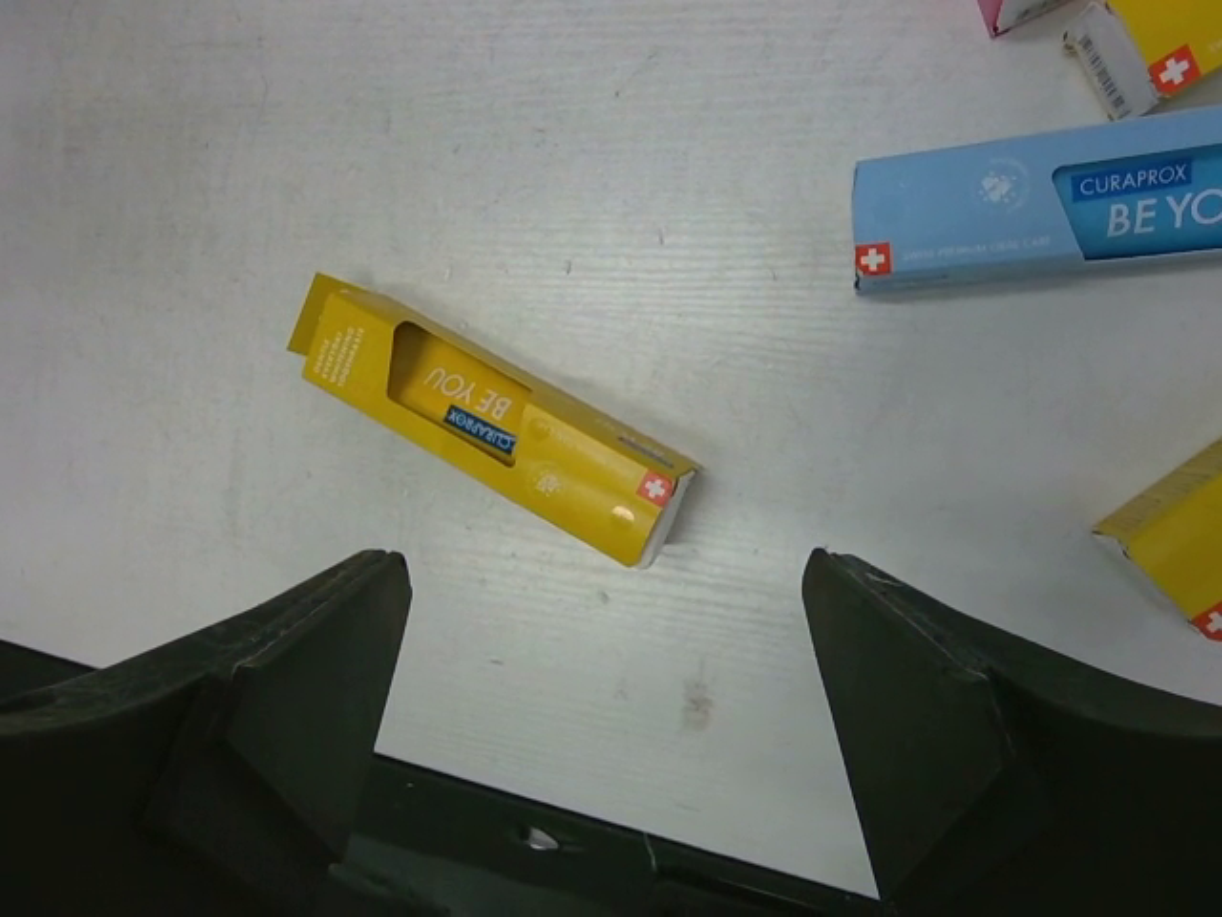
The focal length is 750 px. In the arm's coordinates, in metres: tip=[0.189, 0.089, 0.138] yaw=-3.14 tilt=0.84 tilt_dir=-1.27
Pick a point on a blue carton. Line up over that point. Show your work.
Blue carton: at (1127, 190)
Where the gripper would land: (713, 477)
Error right in the image ≈ 0.123 m
Error up in the image ≈ 0.092 m
Image right, in the arm's axes = (cos(yaw), sin(yaw)) = (cos(-3.14), sin(-3.14)) = (-1.000, -0.002)
Image up, in the arm's axes = (-sin(yaw), cos(yaw)) = (0.002, -1.000)
Move = error right × image right + error up × image up = 0.123 × (-1.000, -0.002) + 0.092 × (0.002, -1.000) = (-0.123, -0.092) m
New position = tip + move = (0.189, 0.089) + (-0.123, -0.092) = (0.066, -0.003) m
Distance to move = √((-0.123)² + (-0.092)²) = 0.154 m
Lined up already (within 0.02 m)? 0.154 ≥ 0.02, so no
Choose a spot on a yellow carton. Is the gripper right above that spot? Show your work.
Yellow carton: at (541, 447)
Where the gripper would land: (713, 477)
Error right in the image ≈ -0.057 m
Error up in the image ≈ 0.012 m
Image right, in the arm's axes = (cos(yaw), sin(yaw)) = (cos(-3.14), sin(-3.14)) = (-1.000, -0.002)
Image up, in the arm's axes = (-sin(yaw), cos(yaw)) = (0.002, -1.000)
Move = error right × image right + error up × image up = -0.057 × (-1.000, -0.002) + 0.012 × (0.002, -1.000) = (0.057, -0.012) m
New position = tip + move = (0.189, 0.089) + (0.057, -0.012) = (0.246, 0.077) m
Distance to move = √(0.057² + (-0.012)²) = 0.058 m
Lined up (within 0.02 m)? 0.058 ≥ 0.02, so no
